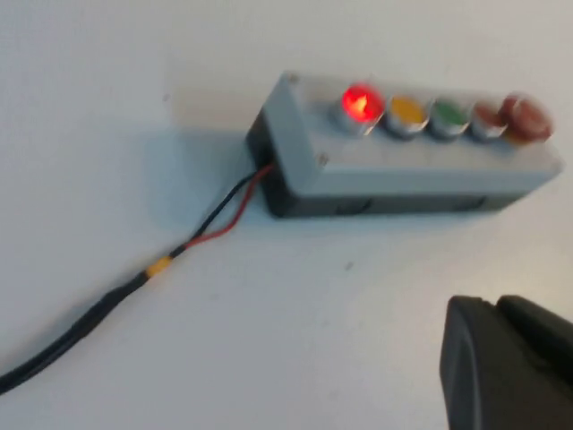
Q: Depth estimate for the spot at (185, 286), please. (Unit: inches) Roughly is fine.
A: Estimated at 12 in.
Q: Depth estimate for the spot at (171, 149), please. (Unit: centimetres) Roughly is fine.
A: That's 34 cm.
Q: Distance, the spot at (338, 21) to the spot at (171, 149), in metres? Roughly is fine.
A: The distance is about 0.22 m.
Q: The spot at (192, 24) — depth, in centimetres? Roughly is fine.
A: It's about 40 cm away.
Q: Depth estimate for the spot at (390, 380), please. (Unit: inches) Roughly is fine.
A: About 12 in from the camera.
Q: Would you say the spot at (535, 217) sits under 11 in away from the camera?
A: No
